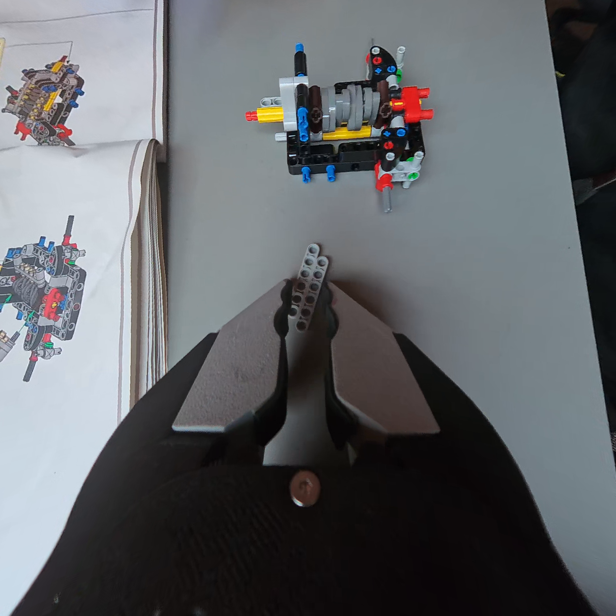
In this photo, of the spot at pixel (136, 343) and the spot at pixel (380, 43), the more distant one is the spot at pixel (380, 43).
In camera coordinates, the spot at pixel (505, 225) has a depth of 164 millimetres.
The distance between the lens and the spot at pixel (556, 322) is 149 millimetres.
The spot at pixel (352, 94) appears at a camera distance of 151 millimetres.
